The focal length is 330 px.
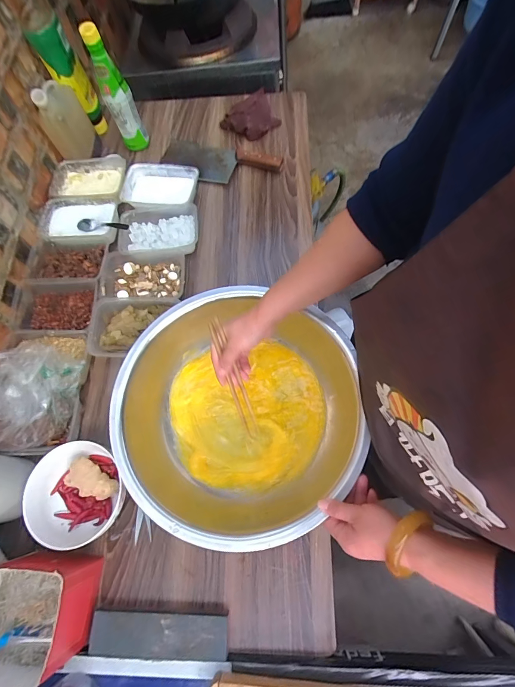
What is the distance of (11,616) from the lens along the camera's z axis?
0.466 m

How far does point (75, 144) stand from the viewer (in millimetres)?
783

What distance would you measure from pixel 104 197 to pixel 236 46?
0.751 metres

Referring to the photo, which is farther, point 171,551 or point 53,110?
point 53,110

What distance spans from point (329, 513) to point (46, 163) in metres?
0.910

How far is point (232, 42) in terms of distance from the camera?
3.507ft

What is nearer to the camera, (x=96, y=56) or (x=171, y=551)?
(x=171, y=551)

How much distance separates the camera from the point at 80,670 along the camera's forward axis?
1.544 ft

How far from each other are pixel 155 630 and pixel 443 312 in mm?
572

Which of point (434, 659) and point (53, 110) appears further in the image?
point (53, 110)

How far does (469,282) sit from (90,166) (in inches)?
36.00

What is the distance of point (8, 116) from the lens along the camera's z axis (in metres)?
0.667

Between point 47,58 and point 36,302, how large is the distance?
55.0 cm

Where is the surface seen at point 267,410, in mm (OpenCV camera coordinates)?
(17, 119, 591)

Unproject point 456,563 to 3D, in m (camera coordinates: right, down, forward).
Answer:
(0.190, 0.210, 0.317)

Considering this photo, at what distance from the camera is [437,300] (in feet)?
0.682

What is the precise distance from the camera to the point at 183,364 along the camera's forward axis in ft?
2.043

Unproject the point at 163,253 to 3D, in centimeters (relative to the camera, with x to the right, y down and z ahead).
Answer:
(-20.3, -19.4, 71.5)

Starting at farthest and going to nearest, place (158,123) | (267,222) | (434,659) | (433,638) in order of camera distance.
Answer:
1. (433,638)
2. (158,123)
3. (267,222)
4. (434,659)

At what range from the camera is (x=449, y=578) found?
1.040 ft

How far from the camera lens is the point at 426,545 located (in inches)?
13.29

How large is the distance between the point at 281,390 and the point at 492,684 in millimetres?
480

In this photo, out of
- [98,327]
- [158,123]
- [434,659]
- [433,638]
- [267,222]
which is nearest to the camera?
[434,659]
